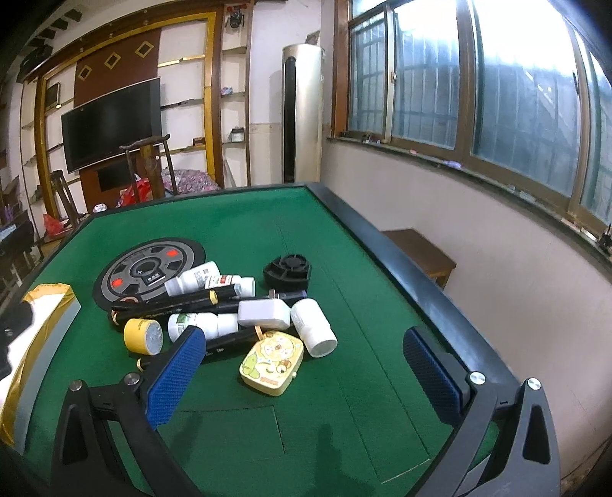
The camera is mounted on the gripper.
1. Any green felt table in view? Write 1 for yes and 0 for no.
1
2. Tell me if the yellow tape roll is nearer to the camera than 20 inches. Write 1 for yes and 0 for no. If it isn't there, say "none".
1
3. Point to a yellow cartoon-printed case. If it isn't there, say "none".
(272,361)
